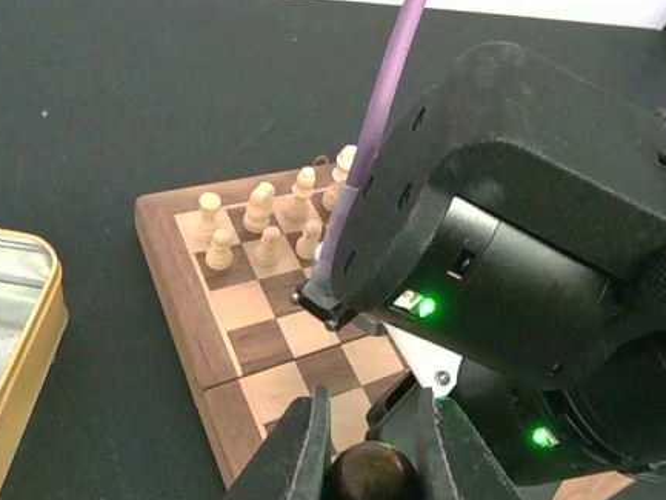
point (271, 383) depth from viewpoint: 34.1 cm
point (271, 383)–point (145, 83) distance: 29.4 cm
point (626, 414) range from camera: 15.4 cm
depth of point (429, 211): 11.6 cm
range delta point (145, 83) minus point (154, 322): 12.8 cm
